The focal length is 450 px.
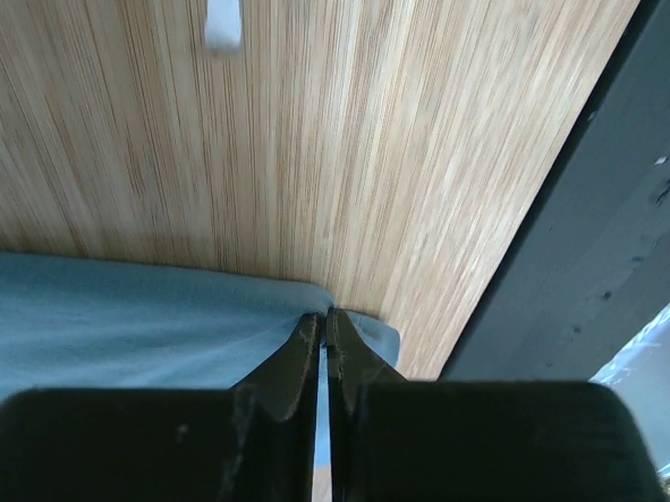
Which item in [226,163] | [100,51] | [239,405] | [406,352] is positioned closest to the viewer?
[239,405]

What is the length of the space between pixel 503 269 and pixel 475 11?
9.6 centimetres

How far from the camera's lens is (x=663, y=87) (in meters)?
0.117

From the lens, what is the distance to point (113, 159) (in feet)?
0.314

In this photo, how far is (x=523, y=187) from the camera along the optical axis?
5.31 inches

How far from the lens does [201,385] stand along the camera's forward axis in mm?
154

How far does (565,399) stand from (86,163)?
9.8 cm

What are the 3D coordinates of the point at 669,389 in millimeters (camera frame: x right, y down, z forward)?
(240, 99, 313)

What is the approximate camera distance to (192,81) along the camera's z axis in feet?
0.289

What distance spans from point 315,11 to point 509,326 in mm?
156

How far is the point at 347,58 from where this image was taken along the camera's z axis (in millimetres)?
93

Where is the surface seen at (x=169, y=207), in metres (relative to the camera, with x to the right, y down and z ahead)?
(-0.040, -0.010, 0.108)

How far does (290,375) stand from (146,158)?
0.057m

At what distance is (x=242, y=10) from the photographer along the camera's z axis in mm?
81

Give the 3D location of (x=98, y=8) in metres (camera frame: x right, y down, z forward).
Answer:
(-0.040, -0.041, 0.076)

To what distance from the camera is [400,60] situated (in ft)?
0.315

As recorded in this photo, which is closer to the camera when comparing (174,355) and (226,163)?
(226,163)

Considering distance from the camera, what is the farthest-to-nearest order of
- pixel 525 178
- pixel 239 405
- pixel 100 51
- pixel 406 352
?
pixel 406 352, pixel 525 178, pixel 100 51, pixel 239 405

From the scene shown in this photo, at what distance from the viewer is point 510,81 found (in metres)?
0.107

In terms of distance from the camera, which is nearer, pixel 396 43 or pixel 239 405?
pixel 239 405

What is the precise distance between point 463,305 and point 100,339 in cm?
12.9
